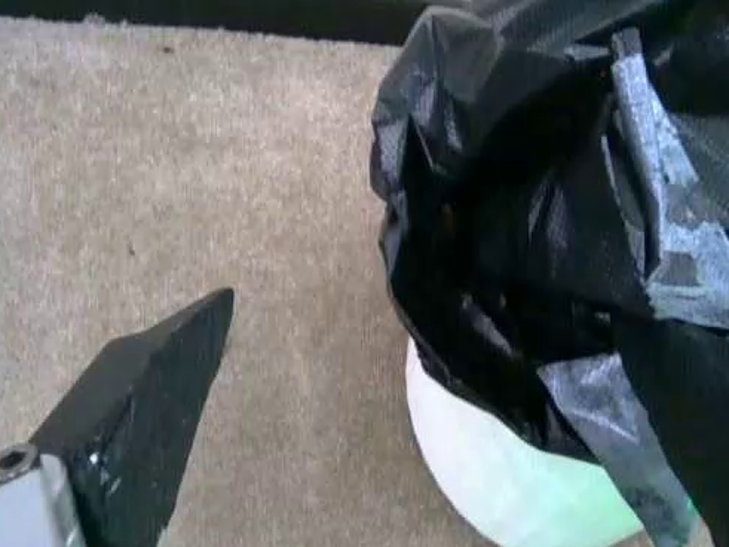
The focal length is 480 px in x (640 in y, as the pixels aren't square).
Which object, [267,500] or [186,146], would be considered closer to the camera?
[267,500]

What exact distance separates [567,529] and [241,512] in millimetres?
223

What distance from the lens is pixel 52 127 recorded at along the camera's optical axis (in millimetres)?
448

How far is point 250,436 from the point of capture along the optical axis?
0.353 meters

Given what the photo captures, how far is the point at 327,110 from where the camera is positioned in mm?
539

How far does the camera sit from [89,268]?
392 mm

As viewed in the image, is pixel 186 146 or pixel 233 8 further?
pixel 233 8

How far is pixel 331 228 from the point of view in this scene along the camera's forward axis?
0.464 m

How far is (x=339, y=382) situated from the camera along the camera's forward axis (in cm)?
39.0

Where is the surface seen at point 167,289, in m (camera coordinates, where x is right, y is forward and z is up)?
(-0.161, 0.398, -0.010)

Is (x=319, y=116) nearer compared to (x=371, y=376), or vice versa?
(x=371, y=376)

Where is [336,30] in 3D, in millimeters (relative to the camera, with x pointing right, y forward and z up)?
(-32, 589, 218)

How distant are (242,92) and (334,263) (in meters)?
0.187

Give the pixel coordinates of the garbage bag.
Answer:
[578, 199]

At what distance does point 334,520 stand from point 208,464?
94 millimetres

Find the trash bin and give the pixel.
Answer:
(517, 473)

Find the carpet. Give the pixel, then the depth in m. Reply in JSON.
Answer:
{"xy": [132, 186], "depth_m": 0.438}

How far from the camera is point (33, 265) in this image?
15.01 inches

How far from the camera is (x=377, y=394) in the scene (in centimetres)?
39.2

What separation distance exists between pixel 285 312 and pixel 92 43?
0.305m
